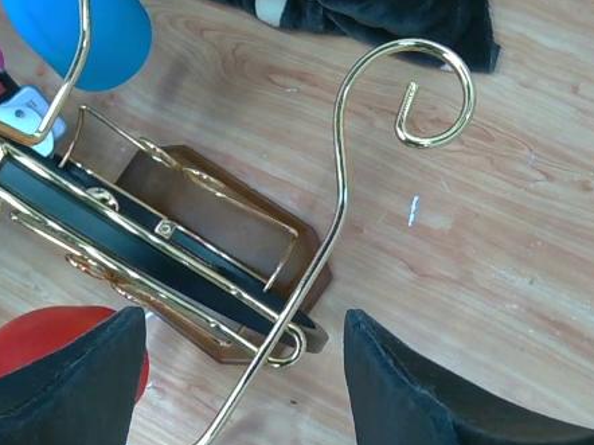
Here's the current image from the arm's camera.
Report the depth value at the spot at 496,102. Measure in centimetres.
About 45.8 centimetres from the camera.
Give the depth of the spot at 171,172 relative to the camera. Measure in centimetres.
About 47.4 centimetres from the camera.
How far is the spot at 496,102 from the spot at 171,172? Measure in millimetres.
I get 289 millimetres.
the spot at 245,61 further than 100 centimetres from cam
No
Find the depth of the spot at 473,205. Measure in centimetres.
About 44.1 centimetres.
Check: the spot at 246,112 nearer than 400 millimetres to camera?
No
